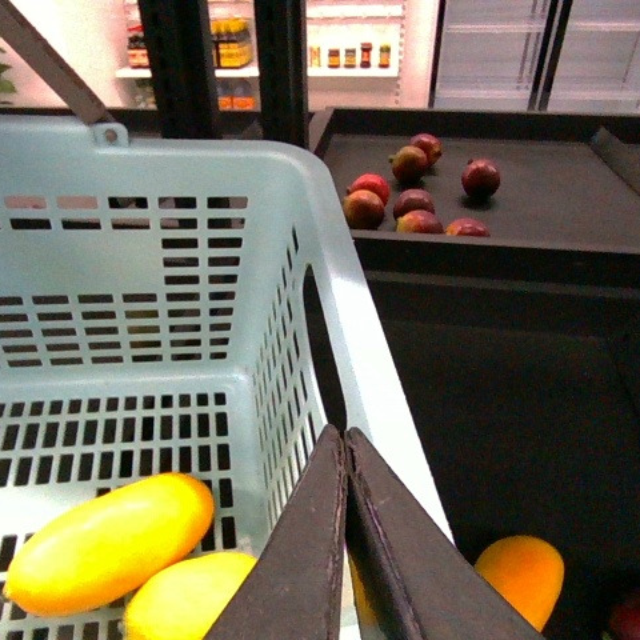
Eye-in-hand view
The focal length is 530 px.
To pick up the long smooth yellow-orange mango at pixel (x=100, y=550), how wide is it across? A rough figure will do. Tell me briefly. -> Around 0.05 m across.
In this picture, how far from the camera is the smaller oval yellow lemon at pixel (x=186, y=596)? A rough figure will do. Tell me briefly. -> Roughly 0.28 m from the viewpoint.
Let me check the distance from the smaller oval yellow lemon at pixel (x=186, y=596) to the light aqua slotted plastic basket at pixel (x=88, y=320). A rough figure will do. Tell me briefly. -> Just about 0.19 m.
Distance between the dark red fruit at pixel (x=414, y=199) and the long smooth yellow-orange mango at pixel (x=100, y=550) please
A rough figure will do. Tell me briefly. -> ~0.84 m
